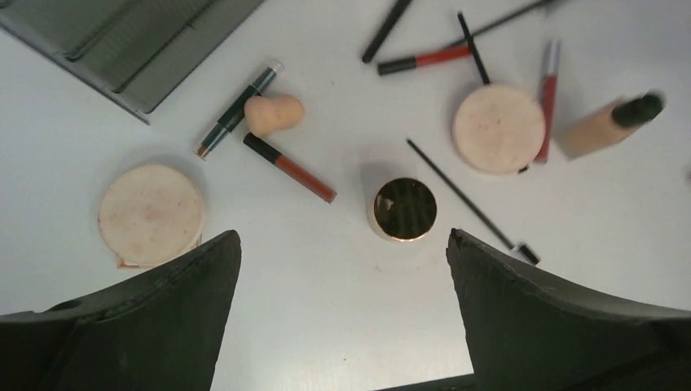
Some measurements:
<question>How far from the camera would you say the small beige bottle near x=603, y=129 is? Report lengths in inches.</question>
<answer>~11.8 inches</answer>
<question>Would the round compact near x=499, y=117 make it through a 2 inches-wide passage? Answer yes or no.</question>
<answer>no</answer>
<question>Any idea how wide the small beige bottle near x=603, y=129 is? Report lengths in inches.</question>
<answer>~1.3 inches</answer>
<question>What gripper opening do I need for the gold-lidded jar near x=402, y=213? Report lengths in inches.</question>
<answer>~2.2 inches</answer>
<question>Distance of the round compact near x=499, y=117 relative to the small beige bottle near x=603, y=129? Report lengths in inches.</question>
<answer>~3.3 inches</answer>
